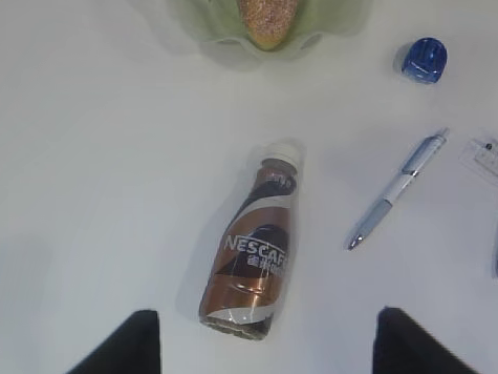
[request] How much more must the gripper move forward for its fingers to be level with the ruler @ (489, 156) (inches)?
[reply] Approx. 14.3 in.
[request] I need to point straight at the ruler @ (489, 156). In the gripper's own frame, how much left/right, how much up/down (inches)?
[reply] It's 8.2 in right and 2.1 in down in the gripper's frame.
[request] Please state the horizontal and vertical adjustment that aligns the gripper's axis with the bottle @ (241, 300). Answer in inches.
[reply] Move 0.6 in left and 5.0 in down.
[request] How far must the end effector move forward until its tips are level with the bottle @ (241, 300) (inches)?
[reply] Roughly 9.1 in ahead of the tips.
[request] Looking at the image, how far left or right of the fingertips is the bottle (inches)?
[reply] Approximately 0.6 in left.
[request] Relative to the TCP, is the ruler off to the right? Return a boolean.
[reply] true
